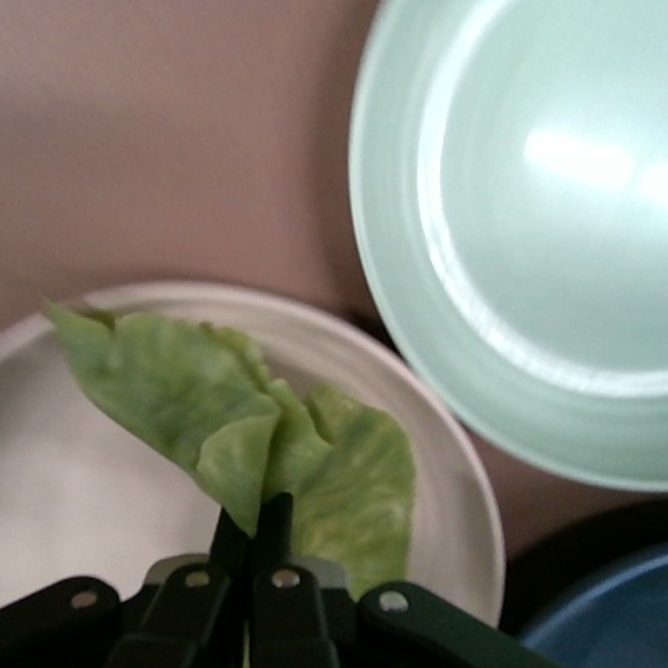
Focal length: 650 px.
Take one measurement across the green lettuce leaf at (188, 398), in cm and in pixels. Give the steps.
True size ≈ 10.9 cm
Edge pixels: (49, 318), (411, 528)
Apparent size = √((411 - 49)² + (528 - 318)²) = 419 px
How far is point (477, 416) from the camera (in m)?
0.193
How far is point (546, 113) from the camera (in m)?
0.194
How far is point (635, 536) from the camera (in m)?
0.231
